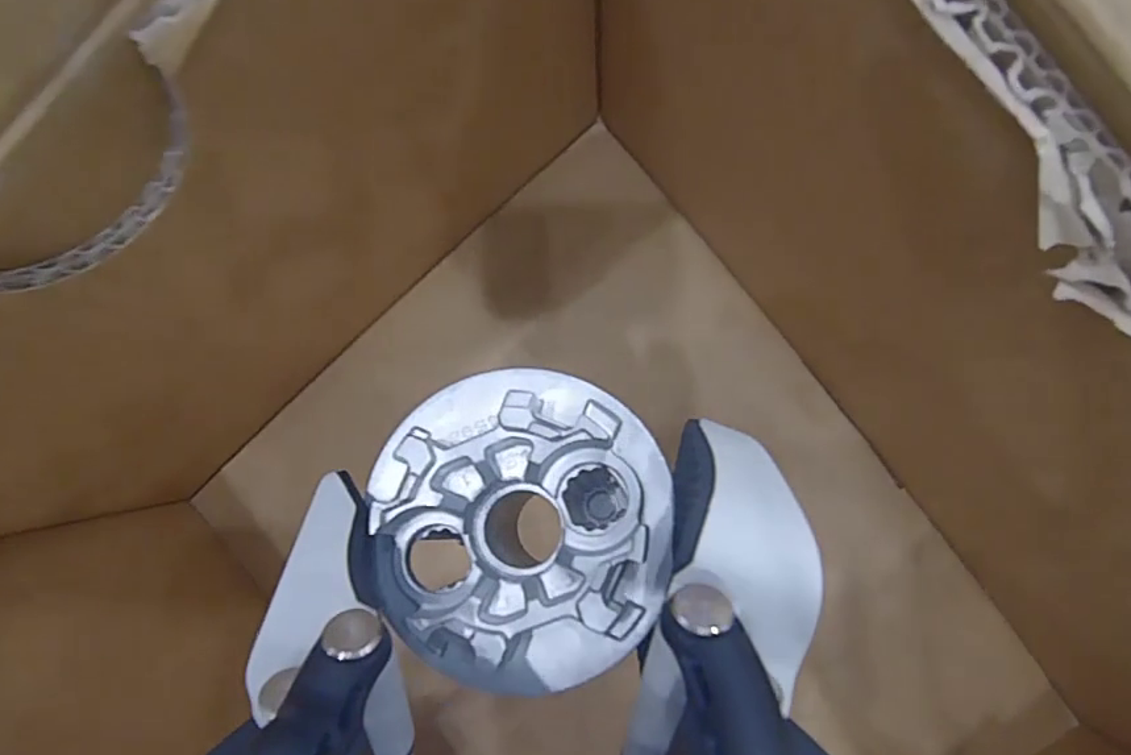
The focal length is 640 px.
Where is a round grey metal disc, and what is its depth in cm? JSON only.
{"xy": [531, 617], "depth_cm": 11.4}
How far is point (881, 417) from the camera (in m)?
0.212
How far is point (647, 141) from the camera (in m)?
0.215
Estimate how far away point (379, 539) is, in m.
0.117
